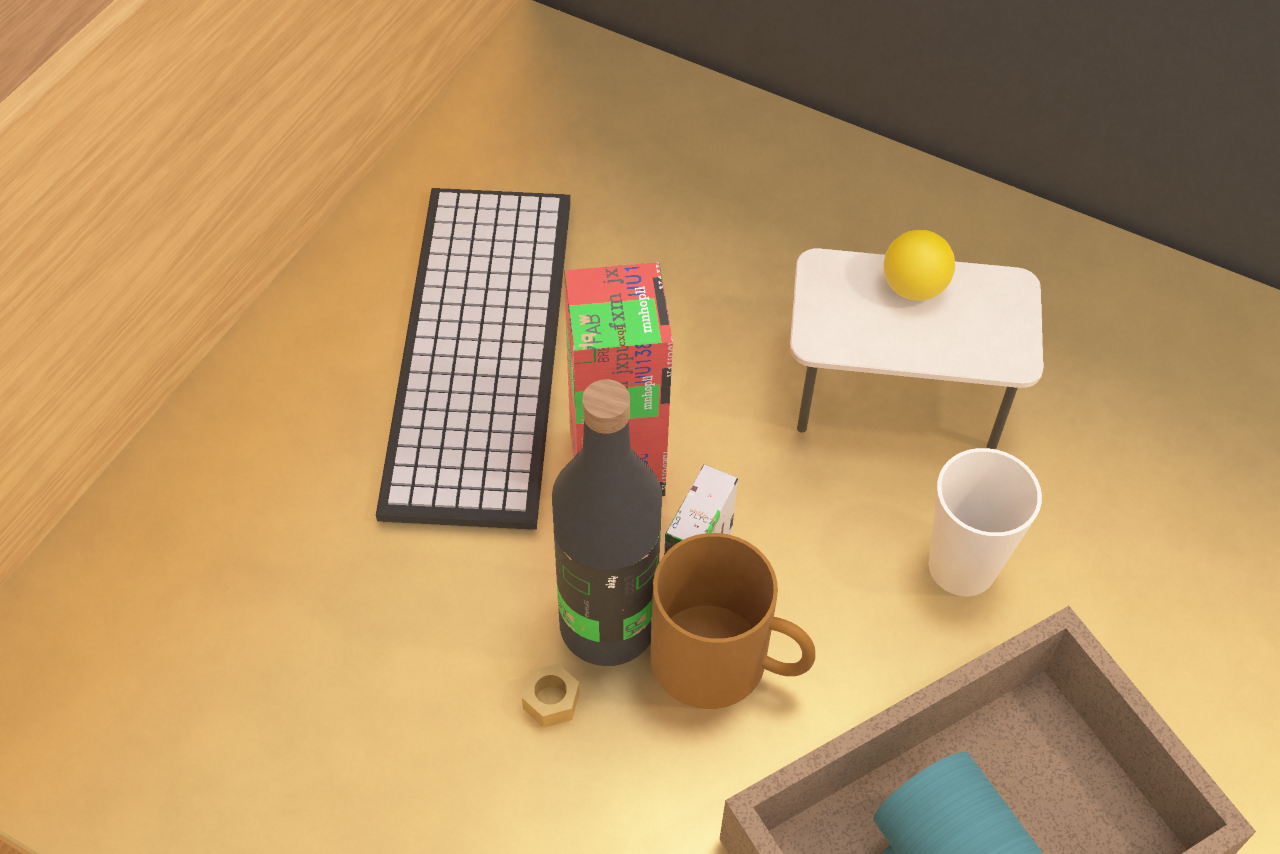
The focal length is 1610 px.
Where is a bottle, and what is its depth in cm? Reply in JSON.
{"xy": [606, 535], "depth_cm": 107.9}
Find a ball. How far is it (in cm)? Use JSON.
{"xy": [919, 265], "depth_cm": 126.0}
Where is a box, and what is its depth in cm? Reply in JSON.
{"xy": [622, 351], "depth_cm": 115.4}
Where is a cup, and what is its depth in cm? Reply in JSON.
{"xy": [982, 505], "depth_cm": 126.5}
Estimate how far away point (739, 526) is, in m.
1.308
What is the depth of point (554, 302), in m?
1.420
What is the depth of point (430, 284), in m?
1.426
